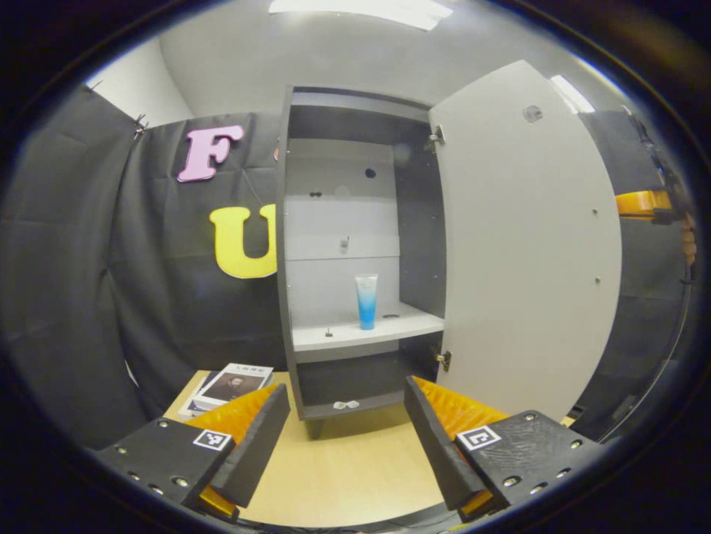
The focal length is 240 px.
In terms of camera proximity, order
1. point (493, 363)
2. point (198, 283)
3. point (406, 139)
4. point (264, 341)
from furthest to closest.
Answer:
point (264, 341), point (198, 283), point (406, 139), point (493, 363)

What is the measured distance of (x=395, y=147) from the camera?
78.8cm

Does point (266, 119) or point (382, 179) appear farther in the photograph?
point (266, 119)

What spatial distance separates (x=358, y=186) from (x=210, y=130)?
0.850 m

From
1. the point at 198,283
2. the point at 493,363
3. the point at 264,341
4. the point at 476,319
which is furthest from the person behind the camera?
the point at 264,341

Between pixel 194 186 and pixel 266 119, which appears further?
pixel 266 119

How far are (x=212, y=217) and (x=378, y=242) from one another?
0.668 m

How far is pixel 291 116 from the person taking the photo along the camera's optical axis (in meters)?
0.485

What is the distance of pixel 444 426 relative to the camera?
84 millimetres

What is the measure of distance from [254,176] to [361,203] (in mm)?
513

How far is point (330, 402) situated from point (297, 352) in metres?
0.252

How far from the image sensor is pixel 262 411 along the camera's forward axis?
100mm

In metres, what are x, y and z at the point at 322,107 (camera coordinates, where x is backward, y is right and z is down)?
(-0.447, -0.074, -0.437)

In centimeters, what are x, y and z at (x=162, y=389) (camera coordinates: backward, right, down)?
(-66.1, -87.4, 63.6)

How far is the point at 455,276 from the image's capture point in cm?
49.7

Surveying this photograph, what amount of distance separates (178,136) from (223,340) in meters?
1.144

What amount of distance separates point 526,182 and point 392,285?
1.989ft

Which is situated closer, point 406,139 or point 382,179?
point 406,139

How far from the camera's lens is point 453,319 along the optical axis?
0.497m

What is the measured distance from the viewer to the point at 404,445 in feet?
1.484

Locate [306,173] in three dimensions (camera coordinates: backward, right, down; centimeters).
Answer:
(-73.5, -16.2, -36.2)

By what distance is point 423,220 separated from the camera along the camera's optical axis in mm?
660

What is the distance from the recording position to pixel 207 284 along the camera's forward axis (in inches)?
31.39
